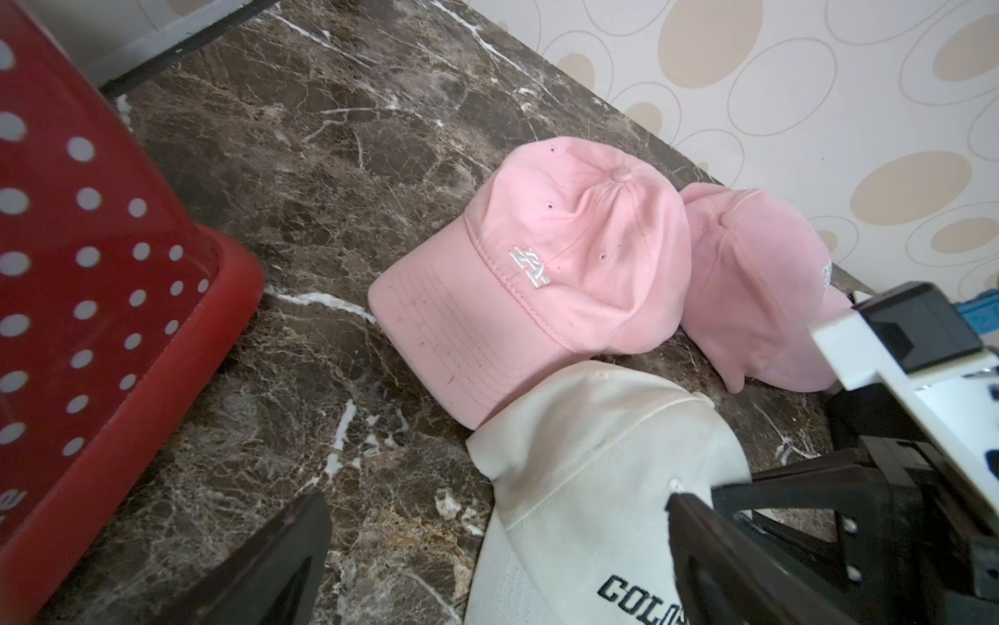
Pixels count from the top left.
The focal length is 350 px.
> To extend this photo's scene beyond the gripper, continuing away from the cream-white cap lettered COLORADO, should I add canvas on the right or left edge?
left
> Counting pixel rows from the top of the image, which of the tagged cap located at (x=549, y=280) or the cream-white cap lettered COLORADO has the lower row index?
the tagged cap
